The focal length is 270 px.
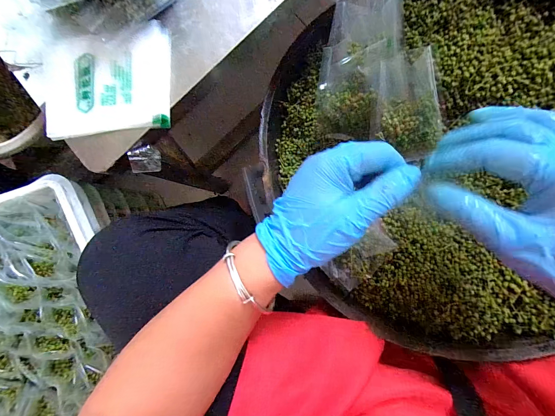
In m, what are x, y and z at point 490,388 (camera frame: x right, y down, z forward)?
(0.223, 0.189, 0.281)

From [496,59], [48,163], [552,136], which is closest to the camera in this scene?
[552,136]

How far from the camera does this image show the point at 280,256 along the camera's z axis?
7.73 inches

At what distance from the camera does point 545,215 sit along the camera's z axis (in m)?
0.158

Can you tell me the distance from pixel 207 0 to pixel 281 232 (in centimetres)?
27.1

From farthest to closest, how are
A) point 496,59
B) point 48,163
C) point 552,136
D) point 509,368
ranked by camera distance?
point 48,163 > point 496,59 > point 509,368 > point 552,136

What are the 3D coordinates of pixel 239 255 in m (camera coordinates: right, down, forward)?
(-0.031, 0.039, 0.216)

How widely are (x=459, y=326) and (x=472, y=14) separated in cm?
38.7

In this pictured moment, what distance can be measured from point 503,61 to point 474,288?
26.6 cm

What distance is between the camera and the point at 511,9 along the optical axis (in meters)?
0.341

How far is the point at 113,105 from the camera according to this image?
29.5cm

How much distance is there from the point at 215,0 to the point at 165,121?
141mm

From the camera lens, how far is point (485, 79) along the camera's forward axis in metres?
0.314

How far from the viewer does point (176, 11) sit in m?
0.294

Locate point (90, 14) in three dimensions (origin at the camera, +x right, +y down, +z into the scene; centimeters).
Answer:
(-19.9, -20.5, 28.5)

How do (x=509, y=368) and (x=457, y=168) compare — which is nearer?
(x=457, y=168)

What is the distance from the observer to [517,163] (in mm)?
163

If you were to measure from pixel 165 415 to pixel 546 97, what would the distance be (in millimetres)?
494

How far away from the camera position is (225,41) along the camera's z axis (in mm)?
289

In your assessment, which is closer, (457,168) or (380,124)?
(457,168)

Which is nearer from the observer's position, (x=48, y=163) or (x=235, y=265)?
(x=235, y=265)

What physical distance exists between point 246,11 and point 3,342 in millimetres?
594

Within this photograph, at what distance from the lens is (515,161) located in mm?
164
